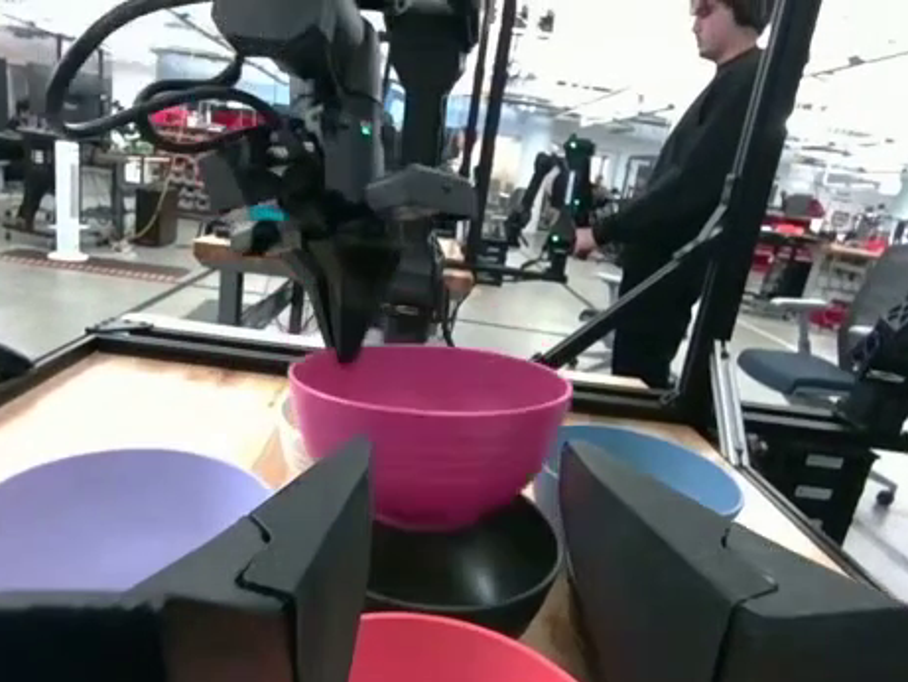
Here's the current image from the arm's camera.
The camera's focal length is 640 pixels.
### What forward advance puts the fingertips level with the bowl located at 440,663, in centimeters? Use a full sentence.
For the fingertips to be even with the bowl located at 440,663, the arm must advance 11.1 centimeters.

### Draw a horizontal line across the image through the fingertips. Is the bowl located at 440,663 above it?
No.

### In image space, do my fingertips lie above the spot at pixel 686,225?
No.

